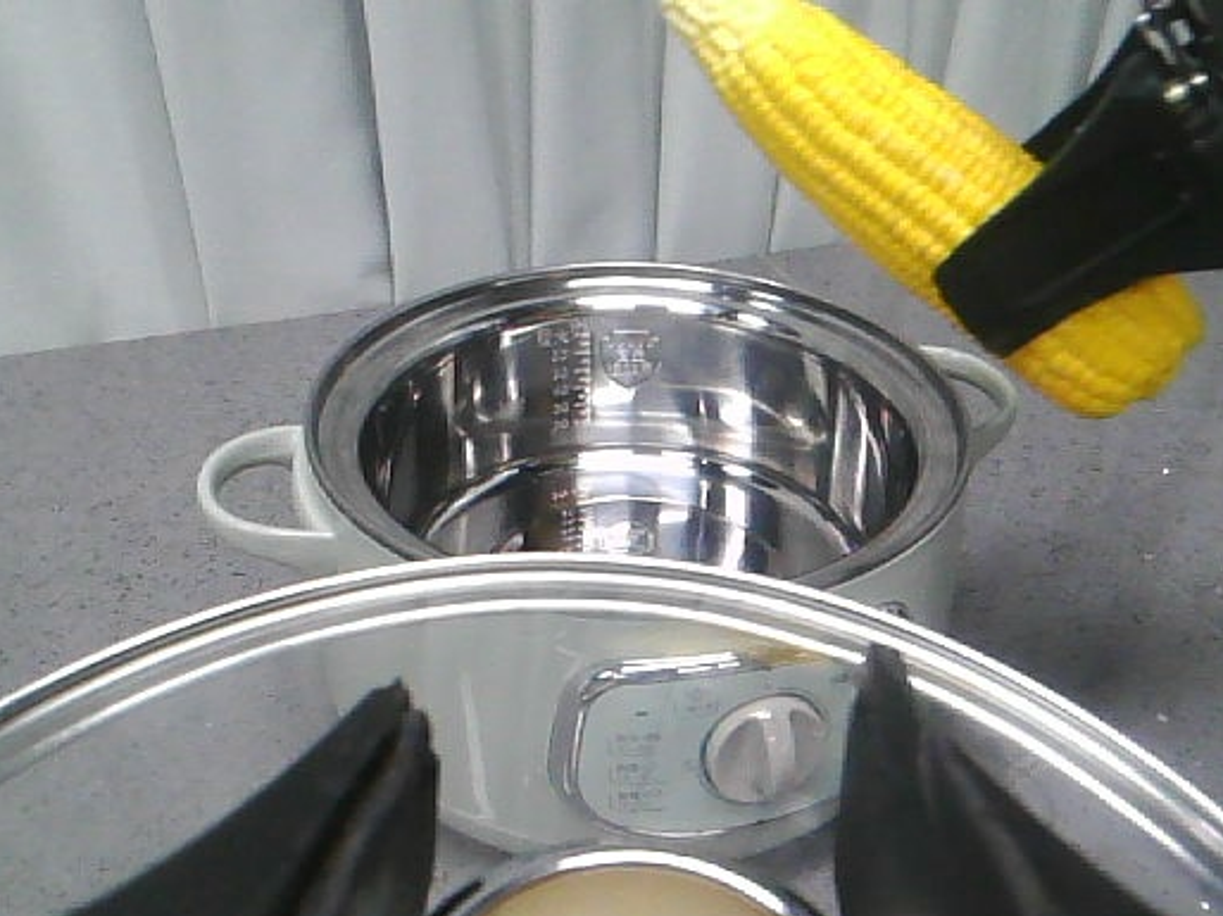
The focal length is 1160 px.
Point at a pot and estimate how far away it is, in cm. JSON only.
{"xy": [712, 417], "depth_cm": 52.2}
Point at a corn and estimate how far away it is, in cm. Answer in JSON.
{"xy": [902, 165], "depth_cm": 30.9}
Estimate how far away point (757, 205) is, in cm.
85.2
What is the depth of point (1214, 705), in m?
0.50
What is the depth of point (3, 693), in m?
0.47
